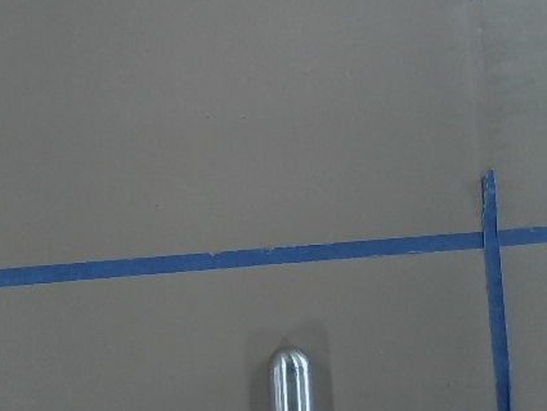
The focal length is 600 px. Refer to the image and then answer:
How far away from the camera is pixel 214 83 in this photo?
34.4 centimetres

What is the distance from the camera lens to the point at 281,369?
337 mm

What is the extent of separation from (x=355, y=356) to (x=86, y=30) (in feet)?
0.798

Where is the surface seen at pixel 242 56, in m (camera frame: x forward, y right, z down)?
(0.346, -0.018, -0.087)

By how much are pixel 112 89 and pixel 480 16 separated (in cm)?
22.5

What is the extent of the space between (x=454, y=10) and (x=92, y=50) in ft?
0.712

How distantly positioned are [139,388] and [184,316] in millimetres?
47

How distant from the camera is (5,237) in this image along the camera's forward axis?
33.0cm

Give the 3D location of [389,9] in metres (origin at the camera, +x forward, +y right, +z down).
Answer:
(0.357, 0.069, -0.117)

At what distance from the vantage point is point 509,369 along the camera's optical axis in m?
0.362

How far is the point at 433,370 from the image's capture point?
1.173 ft

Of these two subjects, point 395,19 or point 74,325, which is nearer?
point 74,325

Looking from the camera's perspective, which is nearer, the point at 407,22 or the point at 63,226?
the point at 63,226

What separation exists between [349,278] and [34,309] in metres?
0.179

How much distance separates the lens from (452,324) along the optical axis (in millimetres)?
359

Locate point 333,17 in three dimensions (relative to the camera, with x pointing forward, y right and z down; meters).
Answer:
(0.353, 0.036, -0.112)

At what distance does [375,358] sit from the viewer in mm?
354

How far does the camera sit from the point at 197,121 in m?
0.343

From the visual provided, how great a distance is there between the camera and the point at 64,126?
0.334 metres

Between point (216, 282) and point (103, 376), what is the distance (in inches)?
3.20

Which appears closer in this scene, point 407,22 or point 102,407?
point 102,407
